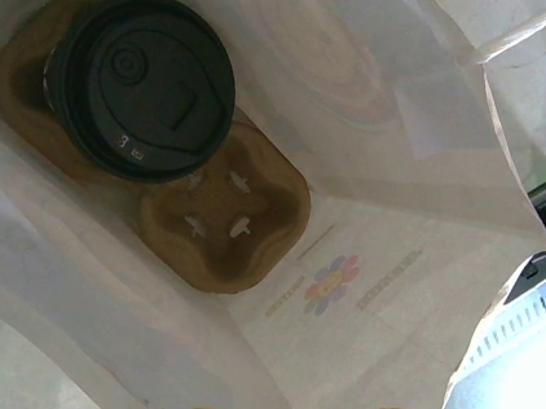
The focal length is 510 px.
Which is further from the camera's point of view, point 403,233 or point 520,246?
point 403,233

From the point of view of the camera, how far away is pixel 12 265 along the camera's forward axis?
0.474 ft

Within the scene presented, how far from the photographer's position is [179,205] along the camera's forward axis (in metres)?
0.378

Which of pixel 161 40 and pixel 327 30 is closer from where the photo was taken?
pixel 327 30

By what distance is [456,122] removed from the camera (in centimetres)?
17.4

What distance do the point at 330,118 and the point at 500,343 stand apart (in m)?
0.357

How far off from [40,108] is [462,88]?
0.263 m

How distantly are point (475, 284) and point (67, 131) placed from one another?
0.189m

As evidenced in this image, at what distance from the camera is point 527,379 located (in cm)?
51.1

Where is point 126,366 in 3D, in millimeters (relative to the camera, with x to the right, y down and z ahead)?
(-45, 49, 152)

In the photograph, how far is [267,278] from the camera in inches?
13.99

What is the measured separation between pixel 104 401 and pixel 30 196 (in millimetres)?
88

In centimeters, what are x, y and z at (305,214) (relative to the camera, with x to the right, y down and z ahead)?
(2.4, 0.7, 36.7)

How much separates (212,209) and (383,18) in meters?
0.245

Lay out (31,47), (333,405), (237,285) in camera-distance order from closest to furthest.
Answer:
(333,405)
(31,47)
(237,285)

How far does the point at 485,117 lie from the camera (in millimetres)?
159

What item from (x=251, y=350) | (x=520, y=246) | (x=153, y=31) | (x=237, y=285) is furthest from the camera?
(x=237, y=285)

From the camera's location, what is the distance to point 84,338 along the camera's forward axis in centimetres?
14.6

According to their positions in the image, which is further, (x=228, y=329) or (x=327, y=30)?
(x=228, y=329)

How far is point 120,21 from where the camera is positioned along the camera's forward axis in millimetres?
229

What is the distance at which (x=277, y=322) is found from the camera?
289 mm

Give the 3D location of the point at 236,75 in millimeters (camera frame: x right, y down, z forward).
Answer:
(-22, -77, 313)

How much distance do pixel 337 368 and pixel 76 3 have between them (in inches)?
10.47
